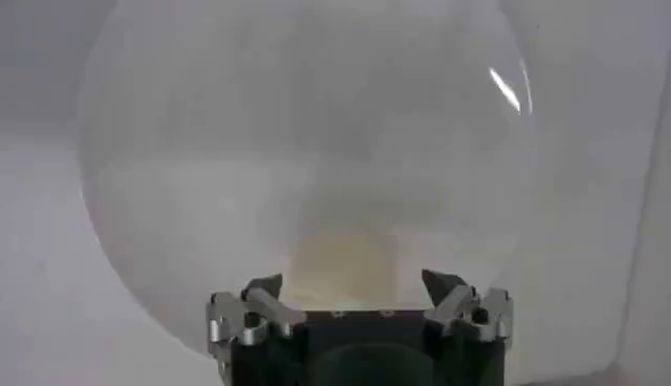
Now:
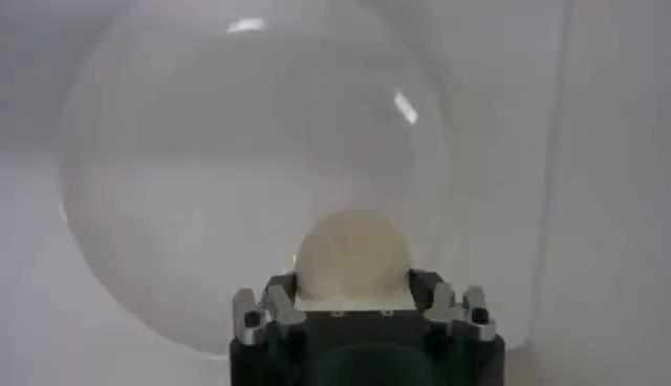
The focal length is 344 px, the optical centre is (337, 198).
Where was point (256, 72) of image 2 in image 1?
[312, 32]
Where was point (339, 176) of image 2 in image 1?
[407, 162]
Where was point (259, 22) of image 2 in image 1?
out of view
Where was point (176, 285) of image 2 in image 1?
[215, 289]
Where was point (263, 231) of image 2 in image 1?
[316, 226]
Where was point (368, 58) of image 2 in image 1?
[449, 14]
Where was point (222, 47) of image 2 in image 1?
[273, 0]
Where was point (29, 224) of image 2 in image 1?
[50, 214]
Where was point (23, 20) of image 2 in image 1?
out of view
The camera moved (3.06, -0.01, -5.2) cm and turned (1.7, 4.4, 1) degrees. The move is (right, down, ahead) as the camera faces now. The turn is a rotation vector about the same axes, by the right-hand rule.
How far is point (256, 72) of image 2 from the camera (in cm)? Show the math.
Match in image 1: (312, 32)
Lens distortion: small
Without the rotation = (312, 32) rotated by (-1.7, -4.4, -1) degrees = (283, 44)
Disparity in y = 44 - 72 = -28 px
Pixels from centre = 44 - 198 = -154 px
Depth = (focal length × move down - pixels from centre × move ahead) / disparity = (344 × (-0.01) - (-154) × (-5.2)) / (-28) = (-3.44 - 800.8) / (-28) = -804.24 / (-28) = 28.7 cm
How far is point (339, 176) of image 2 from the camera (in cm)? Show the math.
Match in image 1: (407, 162)
Lens distortion: small
Without the rotation = (407, 162) rotated by (-1.7, -4.4, -1) degrees = (379, 172)
Disparity in x = 379 - 339 = 40 px
Pixels from centre = 379 - 337 = 42 px
Depth = (focal length × move right - pixels from centre × move ahead) / disparity = (344 × 3.06 - 42 × (-5.2)) / 40 = (1052.64 - (-218.4)) / 40 = 1271.04 / 40 = 31.8 cm
